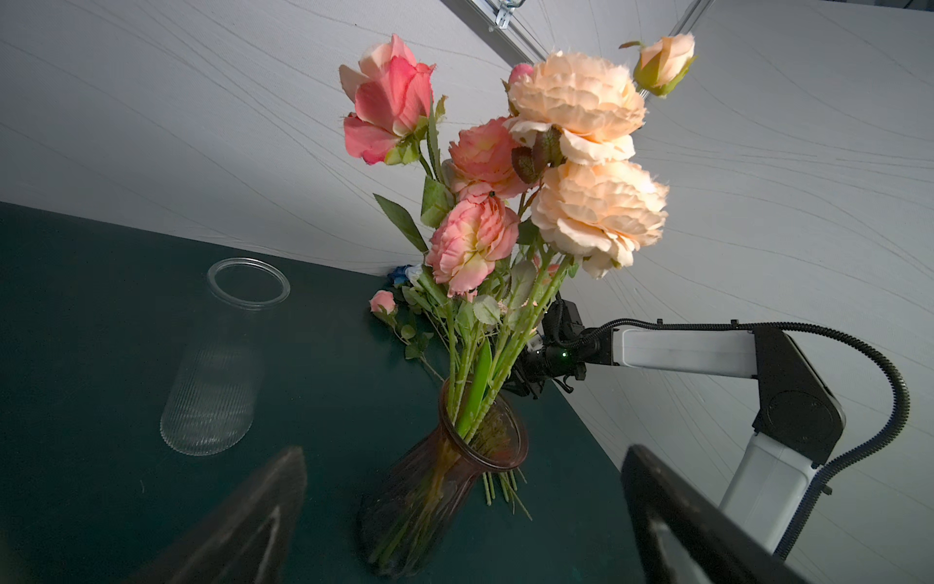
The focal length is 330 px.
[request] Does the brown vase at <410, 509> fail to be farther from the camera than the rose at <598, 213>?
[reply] No.
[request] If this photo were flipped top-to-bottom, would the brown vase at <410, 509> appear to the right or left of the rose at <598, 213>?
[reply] Left.
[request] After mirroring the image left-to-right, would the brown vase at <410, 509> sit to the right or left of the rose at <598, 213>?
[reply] Right.
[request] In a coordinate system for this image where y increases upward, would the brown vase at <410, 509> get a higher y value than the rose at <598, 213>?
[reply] No.
